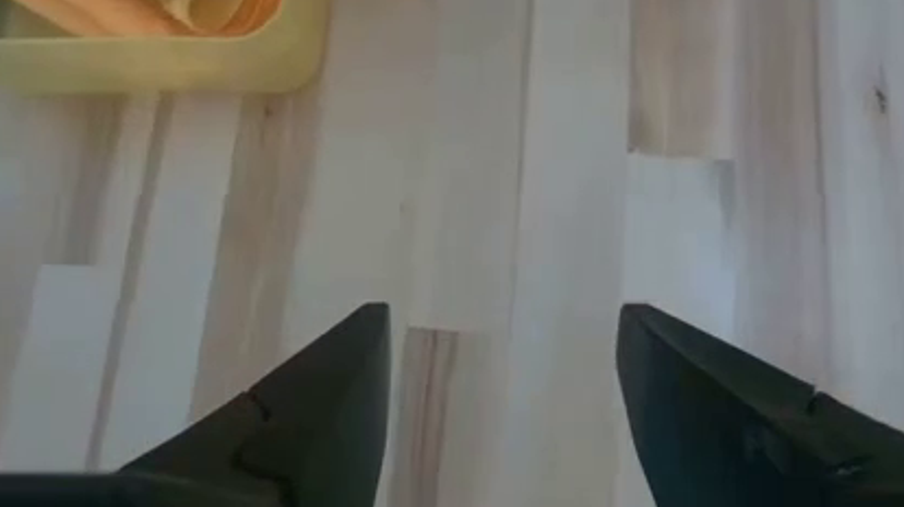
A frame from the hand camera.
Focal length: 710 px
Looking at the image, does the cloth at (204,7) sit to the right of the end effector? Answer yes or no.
no
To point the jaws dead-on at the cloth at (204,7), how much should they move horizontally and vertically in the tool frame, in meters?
left by 0.113 m, then up by 0.029 m
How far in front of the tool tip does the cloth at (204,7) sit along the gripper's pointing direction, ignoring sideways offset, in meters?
0.222 m
